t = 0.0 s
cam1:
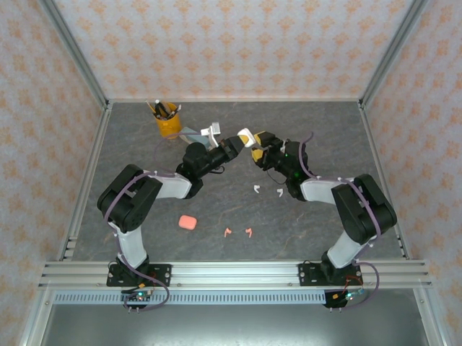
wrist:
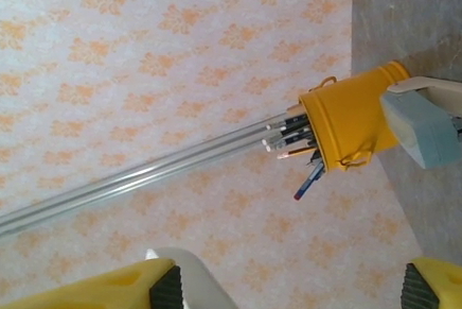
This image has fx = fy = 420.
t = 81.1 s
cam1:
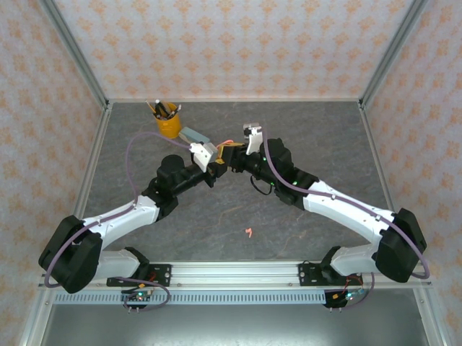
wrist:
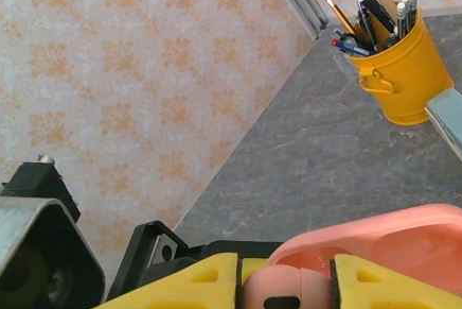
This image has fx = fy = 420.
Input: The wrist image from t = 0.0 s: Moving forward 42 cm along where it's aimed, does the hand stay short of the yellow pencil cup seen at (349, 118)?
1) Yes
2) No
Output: 2
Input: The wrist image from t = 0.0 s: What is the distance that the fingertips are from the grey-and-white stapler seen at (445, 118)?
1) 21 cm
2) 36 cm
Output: 1
